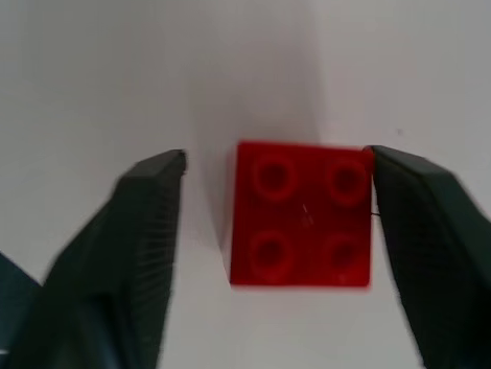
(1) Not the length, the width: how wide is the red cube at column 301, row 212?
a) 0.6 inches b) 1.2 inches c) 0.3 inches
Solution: b
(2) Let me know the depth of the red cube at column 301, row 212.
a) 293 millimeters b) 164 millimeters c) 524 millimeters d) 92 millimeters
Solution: d
